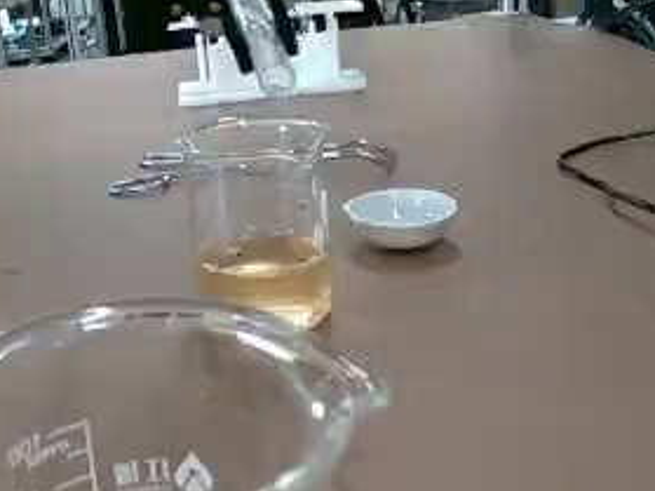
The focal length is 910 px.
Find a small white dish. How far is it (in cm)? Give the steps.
Position in the image: (393, 219)
Endpoints: (350, 219), (451, 219)
Span in pixels = 451 - 350 = 101 px
Physical span ≈ 6.0 cm
Depth = focal length × physical span / span in pixels = 910 × 6.0 / 101 = 54.1 cm
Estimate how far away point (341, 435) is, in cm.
12.1
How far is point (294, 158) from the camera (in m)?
0.448
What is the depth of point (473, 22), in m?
1.489
